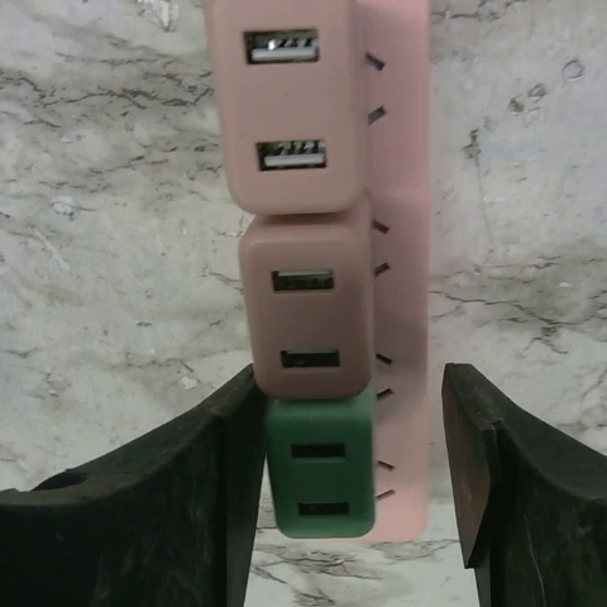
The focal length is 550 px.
Prompt: Tell me if the dark green plug at [319, 430] would slide into a 1 centimetre opening without touching the sides.
Response: No.

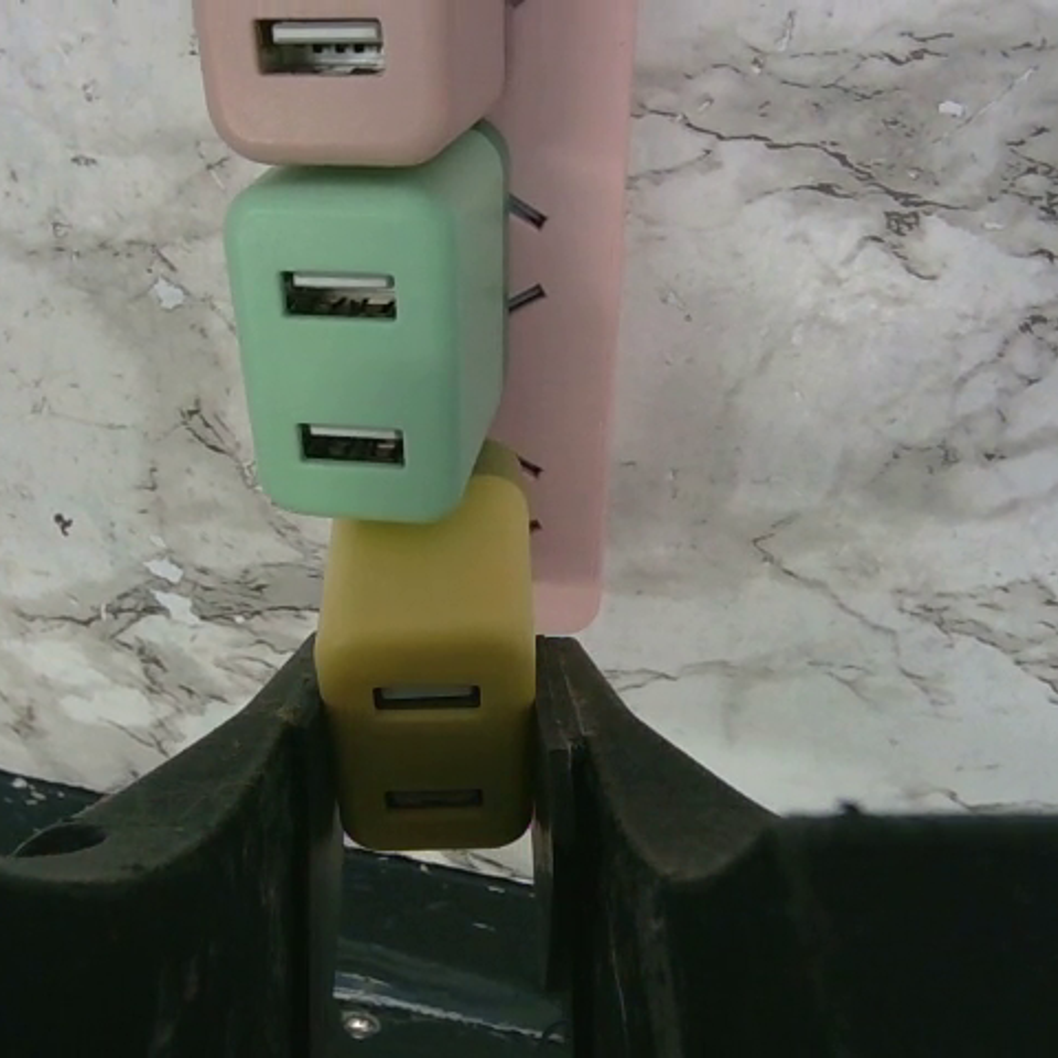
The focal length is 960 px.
Prompt: Tell me if the yellow plug at [426, 607] would slide into a 1 centimetre opening without touching the sides.
Response: No.

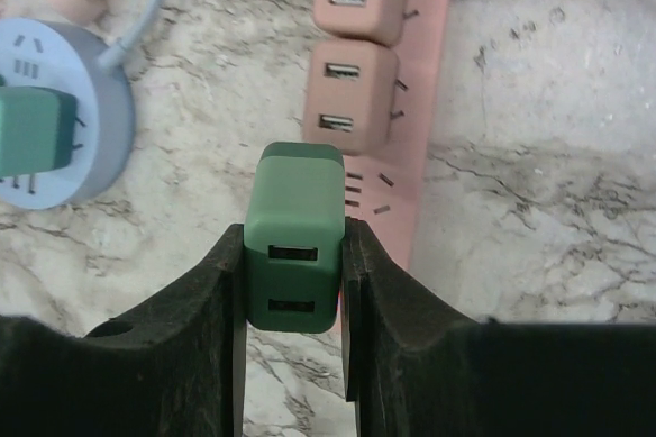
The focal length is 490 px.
Prompt: Tell me if the green plug at [295, 207] would slide into a 1 centimetre opening without touching the sides.
Response: No.

